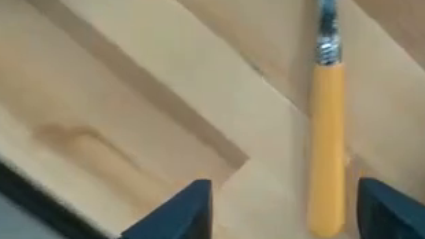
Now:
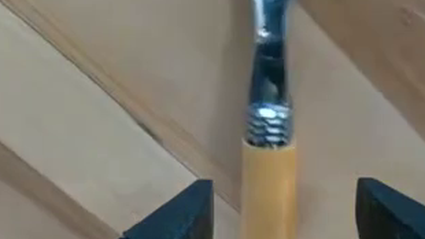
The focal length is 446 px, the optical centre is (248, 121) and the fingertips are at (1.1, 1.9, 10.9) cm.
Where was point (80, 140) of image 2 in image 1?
[213, 78]
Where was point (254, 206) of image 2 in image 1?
[318, 104]
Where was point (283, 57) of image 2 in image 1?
[335, 15]
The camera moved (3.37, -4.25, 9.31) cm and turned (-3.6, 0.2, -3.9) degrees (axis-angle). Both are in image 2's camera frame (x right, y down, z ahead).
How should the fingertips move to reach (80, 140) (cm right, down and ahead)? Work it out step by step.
Match in image 1: (213, 78)
Lens distortion: small
Corrected for the turn = (213, 78) rotated by (3.6, -0.2, 3.9) degrees = (215, 47)
Disparity in x = 215 − 80 = 135 px
Pixels from centre = 215 − 248 = -33 px
Depth = (focal length × move right − pixels from centre × move ahead) / disparity = (446 × 3.37 − (-33) × 9.31) / 135 = (1503.02 − (-307.23)) / 135 = 1810.25 / 135 = 13.4 cm
Right of the camera = (x − centre x) × depth / focal length = (80 − 248) × 13.4 / 446 = -5.0 cm
Down from the camera = (y − centre y) × depth / focal length = (140 − 121) × 13.4 / 446 = 0.6 cm
From the fingertips = (right, down, depth) − fingertips = (-5.0, 0.6, 13.4) − (1.1, 1.9, 10.9) = (-6.1, -1.3, 2.5) cm
Between the fingers? no
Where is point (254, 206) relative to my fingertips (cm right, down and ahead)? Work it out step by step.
Match in image 1: (318, 104)
Lens distortion: small
Corrected for the turn = (318, 104) rotated by (3.6, -0.2, 3.9) degrees = (319, 81)
Disparity in y = 81 − 206 = -125 px
Pixels from centre = 81 − 121 = -40 px
Depth = (focal length × move down − pixels from centre × move ahead) / disparity = (446 × (-4.25) − (-40) × 9.31) / (-125) = (-1895.5 − (-372.4)) / (-125) = -1523.1 / (-125) = 12.2 cm
Right of the camera = (x − centre x) × depth / focal length = (254 − 248) × 12.2 / 446 = 0.2 cm
Down from the camera = (y − centre y) × depth / focal length = (206 − 121) × 12.2 / 446 = 2.3 cm
From the fingertips = (right, down, depth) − fingertips = (0.2, 2.3, 12.2) − (1.1, 1.9, 10.9) = (-0.9, 0.4, 1.3) cm
Between the fingers? maybe
